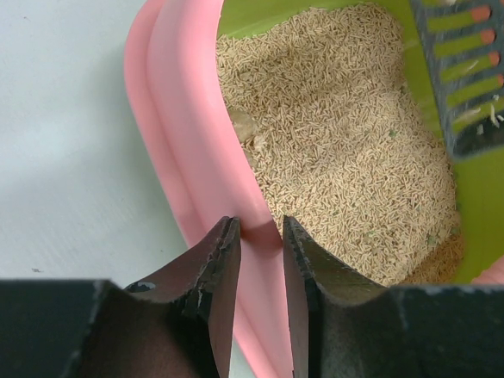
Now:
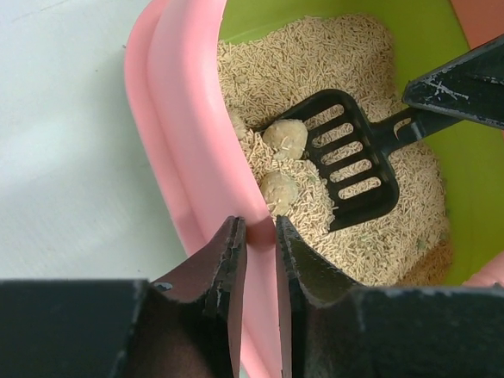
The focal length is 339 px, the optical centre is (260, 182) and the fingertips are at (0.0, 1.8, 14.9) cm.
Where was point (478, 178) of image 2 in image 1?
[492, 173]
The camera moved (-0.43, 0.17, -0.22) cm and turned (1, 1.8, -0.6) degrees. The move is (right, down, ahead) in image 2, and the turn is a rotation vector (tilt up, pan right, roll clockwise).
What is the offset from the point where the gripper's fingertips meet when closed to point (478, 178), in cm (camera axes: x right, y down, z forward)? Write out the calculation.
Same point in image 1: (492, 173)
Lens distortion: small
With the camera's turn undone = (492, 173) rotated by (-1, -1.8, 0.6) degrees = (477, 181)
Parallax in y = 181 - 178 = 3 px, too small to triangulate
Depth by eye ≈ 31.3 cm
Right of the camera ≈ 20.4 cm
Down from the camera ≈ -0.4 cm
From the fingertips = (right, down, depth) - fingertips = (20.4, -0.4, 31.3) - (0.0, 1.8, 14.9) = (20.4, -2.2, 16.4) cm
Between the fingers? no
